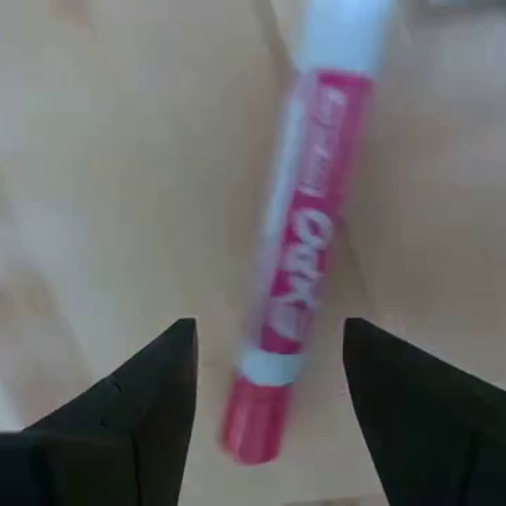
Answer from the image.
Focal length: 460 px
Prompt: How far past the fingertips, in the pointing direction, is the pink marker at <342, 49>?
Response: 0.6 cm.

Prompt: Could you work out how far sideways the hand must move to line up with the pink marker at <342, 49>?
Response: Right by 1.3 cm.

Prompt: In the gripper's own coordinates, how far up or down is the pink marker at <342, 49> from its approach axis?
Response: Up by 6.2 cm.

